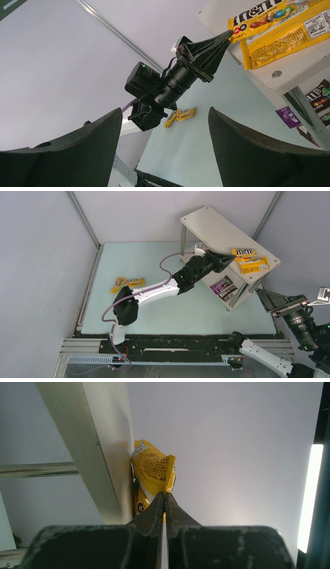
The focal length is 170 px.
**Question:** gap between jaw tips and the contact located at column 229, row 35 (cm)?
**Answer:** around 21cm

